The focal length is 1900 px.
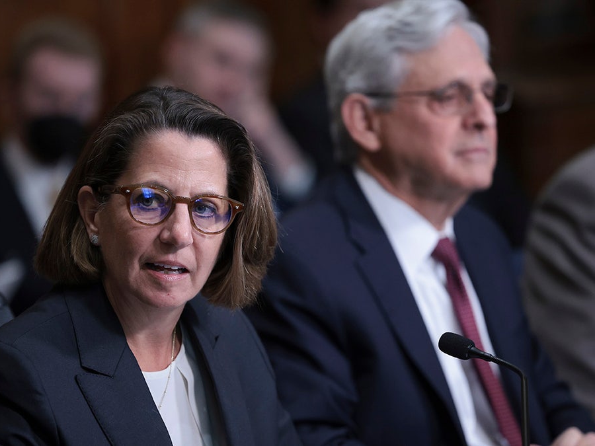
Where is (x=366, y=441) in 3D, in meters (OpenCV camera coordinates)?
(0.13, 0.42, 3.66)

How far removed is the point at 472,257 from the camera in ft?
14.2

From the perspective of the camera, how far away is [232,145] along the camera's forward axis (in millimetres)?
2872

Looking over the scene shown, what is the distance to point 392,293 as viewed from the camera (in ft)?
12.5

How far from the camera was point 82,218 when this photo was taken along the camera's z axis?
2.82 meters

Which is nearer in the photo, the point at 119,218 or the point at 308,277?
the point at 119,218

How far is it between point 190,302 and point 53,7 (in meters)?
5.15

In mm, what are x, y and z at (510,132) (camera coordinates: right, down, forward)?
(1012, -431, 9061)

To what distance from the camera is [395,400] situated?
366cm

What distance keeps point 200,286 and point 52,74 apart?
13.9 ft

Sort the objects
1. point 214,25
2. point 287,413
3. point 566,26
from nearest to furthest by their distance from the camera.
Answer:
point 287,413 < point 214,25 < point 566,26

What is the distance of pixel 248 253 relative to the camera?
3.03m

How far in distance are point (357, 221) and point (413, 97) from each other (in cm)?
31

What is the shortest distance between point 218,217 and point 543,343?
2.12m

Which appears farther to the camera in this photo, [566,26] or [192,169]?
[566,26]

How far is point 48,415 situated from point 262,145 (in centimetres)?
545

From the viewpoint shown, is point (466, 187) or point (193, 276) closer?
point (193, 276)

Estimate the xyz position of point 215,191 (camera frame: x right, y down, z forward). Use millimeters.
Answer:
(-119, -45, 2766)

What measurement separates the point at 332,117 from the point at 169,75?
344 centimetres

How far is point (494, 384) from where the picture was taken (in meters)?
3.92

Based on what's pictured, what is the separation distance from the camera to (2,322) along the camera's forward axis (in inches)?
125

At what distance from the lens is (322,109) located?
7924mm

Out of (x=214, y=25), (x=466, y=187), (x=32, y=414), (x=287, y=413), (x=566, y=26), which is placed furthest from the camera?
(x=566, y=26)
